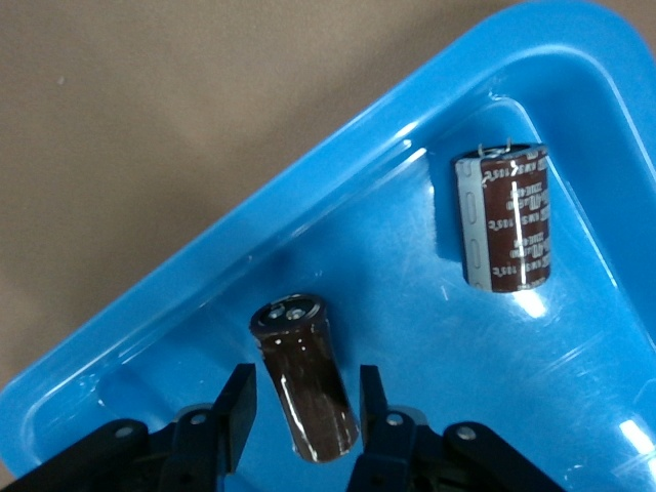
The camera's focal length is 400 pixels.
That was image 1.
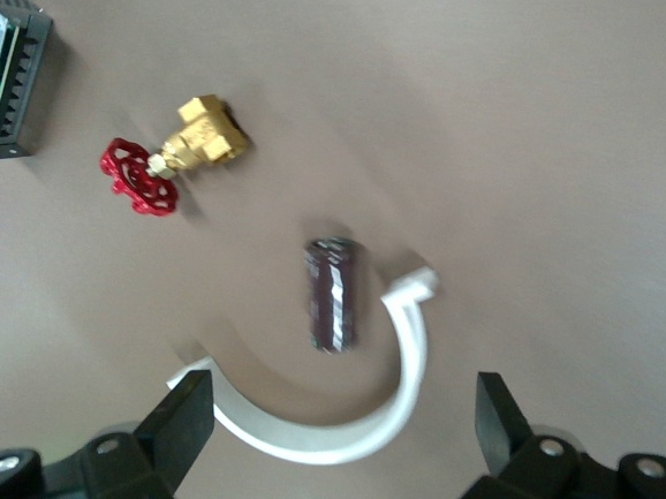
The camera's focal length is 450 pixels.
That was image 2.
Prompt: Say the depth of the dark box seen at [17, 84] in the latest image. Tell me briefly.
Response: Looks like 27.4 cm.

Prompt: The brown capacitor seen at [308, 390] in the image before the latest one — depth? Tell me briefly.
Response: It's roughly 14.3 cm from the lens.

